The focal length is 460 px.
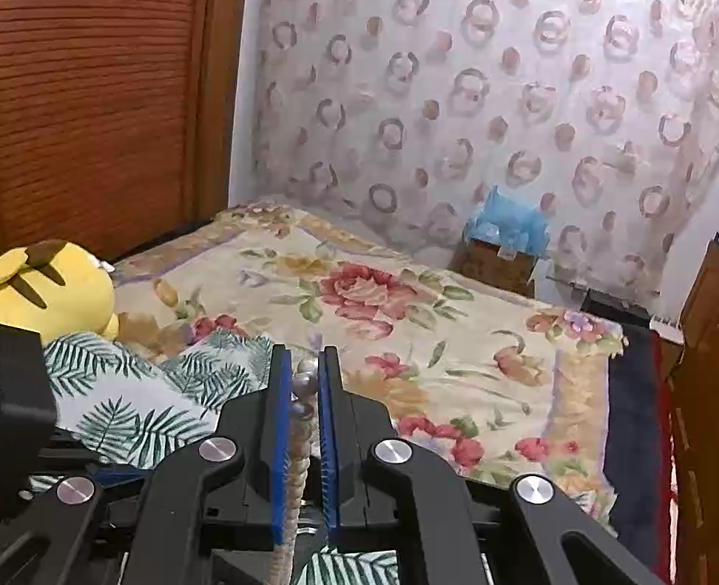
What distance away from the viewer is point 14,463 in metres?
0.155

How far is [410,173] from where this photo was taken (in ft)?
6.909

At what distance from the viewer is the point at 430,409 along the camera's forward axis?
36.27 inches

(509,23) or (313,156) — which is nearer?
(509,23)

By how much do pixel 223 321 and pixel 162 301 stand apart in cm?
15.2

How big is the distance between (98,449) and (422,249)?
6.453ft

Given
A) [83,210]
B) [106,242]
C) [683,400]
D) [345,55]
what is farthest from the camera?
[345,55]

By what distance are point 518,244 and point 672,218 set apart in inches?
29.71

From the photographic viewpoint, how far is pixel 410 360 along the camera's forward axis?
106.7 centimetres

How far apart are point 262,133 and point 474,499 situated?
244.9 centimetres

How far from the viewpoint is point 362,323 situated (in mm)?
1164

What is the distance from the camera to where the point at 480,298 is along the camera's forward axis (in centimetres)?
135.0

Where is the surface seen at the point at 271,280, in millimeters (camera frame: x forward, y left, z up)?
(1256, 243, 33)

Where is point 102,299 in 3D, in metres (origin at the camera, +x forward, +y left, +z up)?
(0.785, 0.494, -0.022)

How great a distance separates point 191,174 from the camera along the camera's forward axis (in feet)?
4.567

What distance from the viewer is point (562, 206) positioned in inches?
74.78

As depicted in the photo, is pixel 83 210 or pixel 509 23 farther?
pixel 509 23

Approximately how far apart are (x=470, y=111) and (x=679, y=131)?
38.50 inches

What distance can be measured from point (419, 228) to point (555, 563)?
86.12 inches

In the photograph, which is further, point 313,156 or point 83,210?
point 313,156

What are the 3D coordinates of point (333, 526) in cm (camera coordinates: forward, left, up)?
(7.0, 0.3, -4.0)

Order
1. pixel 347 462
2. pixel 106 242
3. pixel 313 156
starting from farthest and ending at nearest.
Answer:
pixel 313 156 > pixel 106 242 > pixel 347 462

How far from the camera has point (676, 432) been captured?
1.149m
